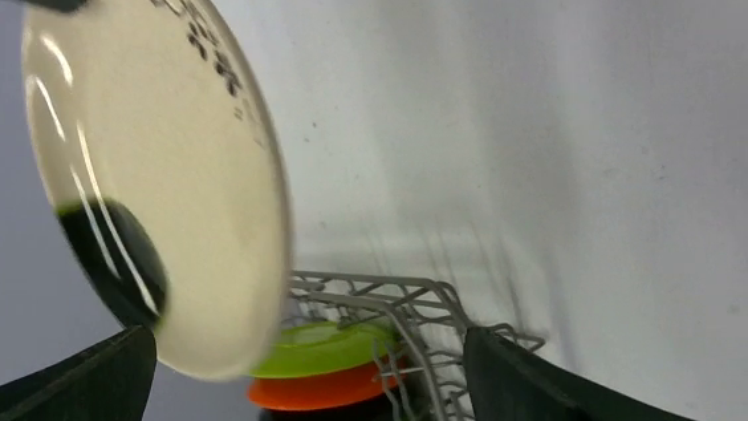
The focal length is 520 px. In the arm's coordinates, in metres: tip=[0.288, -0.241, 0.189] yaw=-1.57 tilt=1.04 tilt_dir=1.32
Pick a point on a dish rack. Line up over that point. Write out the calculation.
Dish rack: pixel (434, 416)
Going straight down, the gripper lands at: (669, 183)
Offset right in the picture ≈ -0.101 m
Offset up in the picture ≈ -0.270 m
Picture right, in the arm's axes = (cos(yaw), sin(yaw)) = (cos(-1.57), sin(-1.57)) = (0.001, -1.000)
Picture up, in the arm's axes = (-sin(yaw), cos(yaw)) = (1.000, 0.001)
Move = offset right × picture right + offset up × picture up = -0.101 × (0.001, -1.000) + (-0.270) × (1.000, 0.001) = (-0.270, 0.101) m
Goal = tip + move = (0.288, -0.241) + (-0.270, 0.101) = (0.018, -0.140) m
Distance to move = √((-0.270)² + 0.101²) = 0.288 m
Lined up before the move (within 0.02 m)? 0.288 ≥ 0.02, so no
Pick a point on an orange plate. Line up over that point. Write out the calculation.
Orange plate: pixel (354, 385)
Going straight down, the gripper lands at: (669, 183)
Offset right in the picture ≈ -0.132 m
Offset up in the picture ≈ -0.221 m
Picture right, in the arm's axes = (cos(yaw), sin(yaw)) = (cos(-1.57), sin(-1.57)) = (0.001, -1.000)
Picture up, in the arm's axes = (-sin(yaw), cos(yaw)) = (1.000, 0.001)
Move = offset right × picture right + offset up × picture up = -0.132 × (0.001, -1.000) + (-0.221) × (1.000, 0.001) = (-0.221, 0.132) m
Goal = tip + move = (0.288, -0.241) + (-0.221, 0.132) = (0.067, -0.109) m
Distance to move = √((-0.221)² + 0.132²) = 0.257 m
Lined up before the move (within 0.02 m)? 0.257 ≥ 0.02, so no
